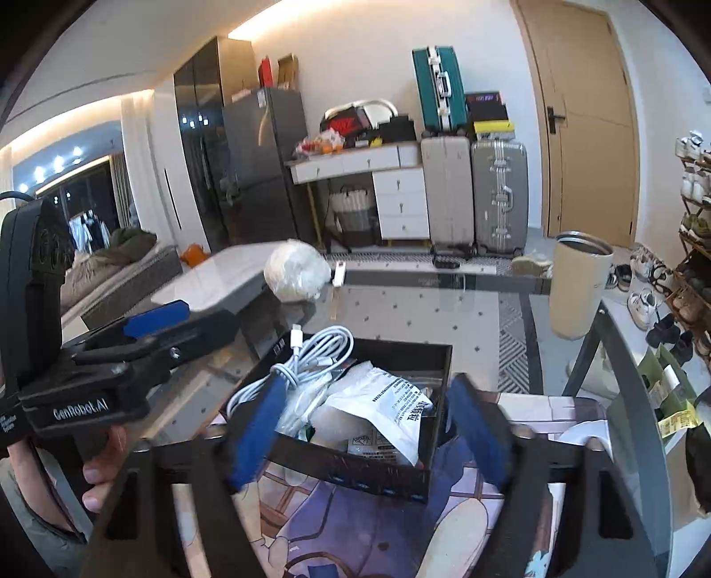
1. Locate a white printed packet and estimate the distance from the camera (meters).
(382, 405), 0.16 m
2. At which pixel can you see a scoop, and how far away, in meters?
This photo doesn't show any scoop.
